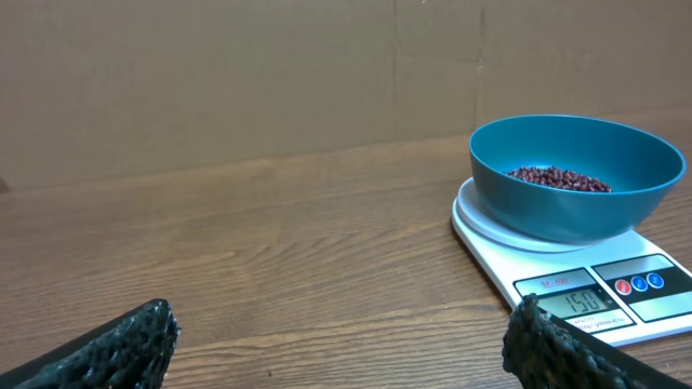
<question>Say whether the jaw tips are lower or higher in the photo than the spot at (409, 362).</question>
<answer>In the photo, the jaw tips appear higher than the spot at (409, 362).</answer>
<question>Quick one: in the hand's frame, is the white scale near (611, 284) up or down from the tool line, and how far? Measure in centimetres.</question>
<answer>Move the gripper 11.6 cm down.</answer>
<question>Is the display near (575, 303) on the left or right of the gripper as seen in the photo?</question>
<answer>Going by the photo, right.</answer>
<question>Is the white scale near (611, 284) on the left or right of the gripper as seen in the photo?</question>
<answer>Going by the photo, right.</answer>
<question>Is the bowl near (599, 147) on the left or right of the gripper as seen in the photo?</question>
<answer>Going by the photo, right.</answer>
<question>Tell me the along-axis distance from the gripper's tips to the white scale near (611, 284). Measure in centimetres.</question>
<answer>15.0 cm or so.</answer>
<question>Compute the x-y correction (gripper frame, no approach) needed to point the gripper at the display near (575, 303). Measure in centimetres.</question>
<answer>Shift 17.7 cm right and 12.1 cm down.</answer>
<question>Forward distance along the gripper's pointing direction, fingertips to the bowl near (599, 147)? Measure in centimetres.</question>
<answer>27.2 cm in the pointing direction.</answer>
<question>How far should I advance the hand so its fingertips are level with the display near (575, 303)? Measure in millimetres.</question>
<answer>Close to 136 mm.</answer>
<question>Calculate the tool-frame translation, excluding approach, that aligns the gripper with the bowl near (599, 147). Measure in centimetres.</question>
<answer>You'd move 25.8 cm right and 4.0 cm down.</answer>
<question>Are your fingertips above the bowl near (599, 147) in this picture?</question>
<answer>No.</answer>
